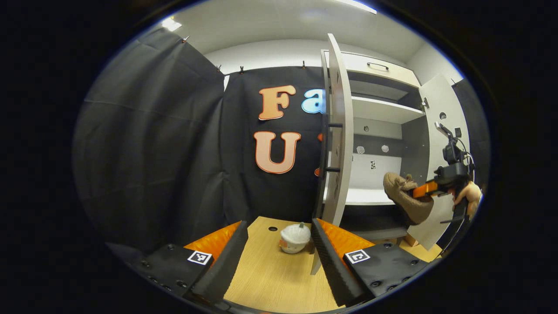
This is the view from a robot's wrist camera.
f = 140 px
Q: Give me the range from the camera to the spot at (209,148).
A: 104.1 cm
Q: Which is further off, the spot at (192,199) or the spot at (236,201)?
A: The spot at (236,201)
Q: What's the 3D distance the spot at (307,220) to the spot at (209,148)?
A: 102.9 cm
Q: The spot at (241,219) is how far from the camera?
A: 111.7 cm
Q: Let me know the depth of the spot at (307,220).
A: 100.7 cm
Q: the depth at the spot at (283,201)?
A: 104.6 cm
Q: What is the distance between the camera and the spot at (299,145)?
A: 99.2 cm
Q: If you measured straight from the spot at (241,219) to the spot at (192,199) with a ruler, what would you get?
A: 49.2 cm
